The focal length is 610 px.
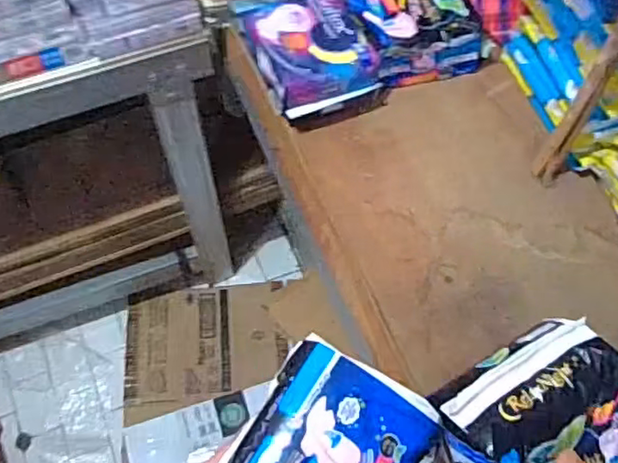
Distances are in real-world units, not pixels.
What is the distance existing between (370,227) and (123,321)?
3.120ft

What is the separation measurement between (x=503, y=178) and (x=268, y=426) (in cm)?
55.4

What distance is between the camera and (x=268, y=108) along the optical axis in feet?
2.787

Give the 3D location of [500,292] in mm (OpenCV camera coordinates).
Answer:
(233, 74, 743)

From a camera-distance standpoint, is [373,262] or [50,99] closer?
[373,262]

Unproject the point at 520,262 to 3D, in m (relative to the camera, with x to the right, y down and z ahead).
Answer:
(0.262, 0.040, 0.761)

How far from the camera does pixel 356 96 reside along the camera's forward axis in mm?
845

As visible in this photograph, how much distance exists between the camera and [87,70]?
3.006 ft

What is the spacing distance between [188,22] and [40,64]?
21.6cm

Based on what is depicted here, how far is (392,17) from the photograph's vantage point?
0.867 m

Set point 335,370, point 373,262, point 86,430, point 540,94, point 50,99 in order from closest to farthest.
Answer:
point 335,370, point 373,262, point 540,94, point 50,99, point 86,430

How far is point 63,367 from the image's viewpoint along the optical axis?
145.8cm

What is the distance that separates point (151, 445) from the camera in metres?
1.384

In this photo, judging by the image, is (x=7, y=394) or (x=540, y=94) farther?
(x=7, y=394)

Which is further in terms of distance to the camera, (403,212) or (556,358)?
(403,212)

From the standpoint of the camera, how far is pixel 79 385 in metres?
1.440

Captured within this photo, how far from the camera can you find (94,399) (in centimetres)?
142.4

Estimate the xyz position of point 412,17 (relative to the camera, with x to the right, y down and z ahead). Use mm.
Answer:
(142, -292, 868)

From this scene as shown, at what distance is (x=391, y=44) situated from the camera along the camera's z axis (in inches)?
33.38

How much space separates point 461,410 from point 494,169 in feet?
1.642

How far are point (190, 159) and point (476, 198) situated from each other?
56.3 cm

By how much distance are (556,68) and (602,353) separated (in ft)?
1.648

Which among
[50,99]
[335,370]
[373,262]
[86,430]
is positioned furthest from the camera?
[86,430]
